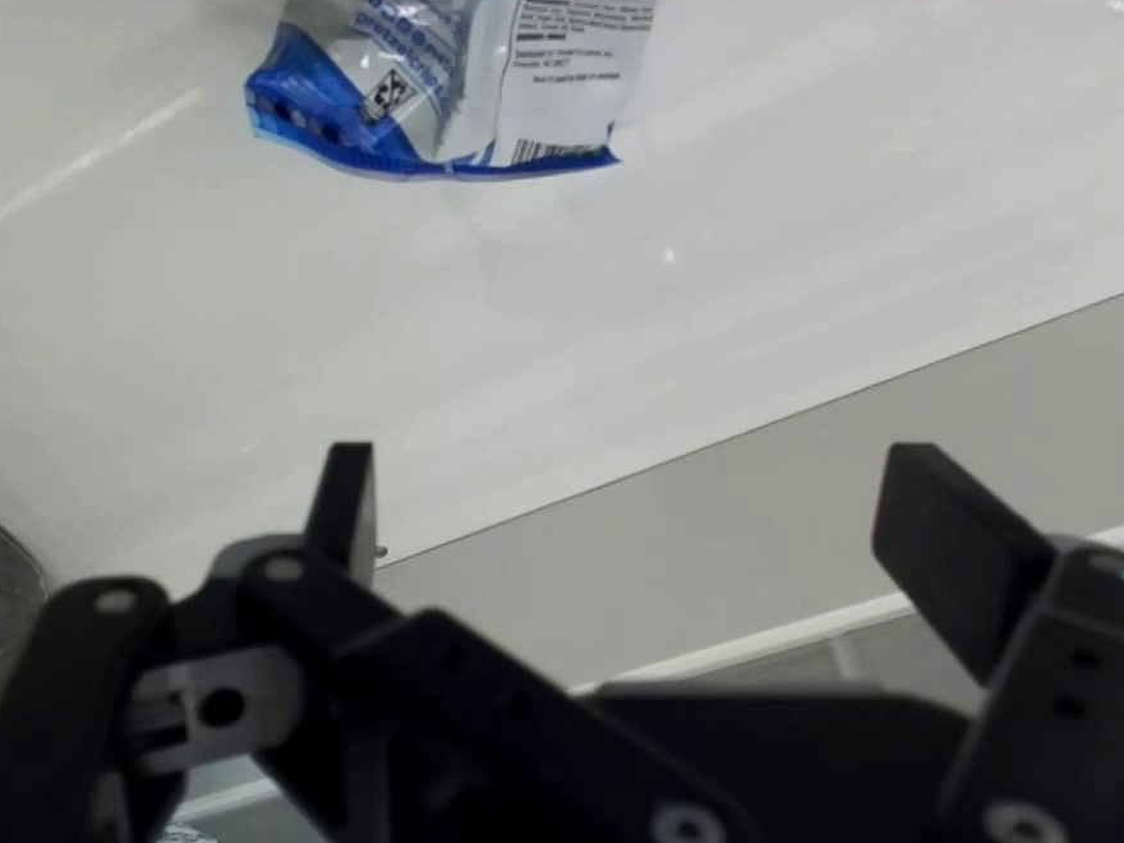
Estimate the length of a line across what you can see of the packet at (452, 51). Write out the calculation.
Actual size ≈ 10.8 cm
Edge pixels: (268, 51), (644, 51)
Size in pixels = 644 - 268 = 376 px
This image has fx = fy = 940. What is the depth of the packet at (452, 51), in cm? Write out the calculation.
Depth = focal length * actual size / size in pixels = 940 * 10.8 / 376 = 27.0 cm
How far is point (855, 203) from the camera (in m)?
0.359
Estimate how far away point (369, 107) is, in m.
0.260
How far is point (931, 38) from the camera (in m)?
0.310
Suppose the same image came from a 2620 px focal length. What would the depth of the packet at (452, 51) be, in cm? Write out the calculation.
Depth = focal length * actual size / size in pixels = 2620 * 10.8 / 376 = 75.3 cm
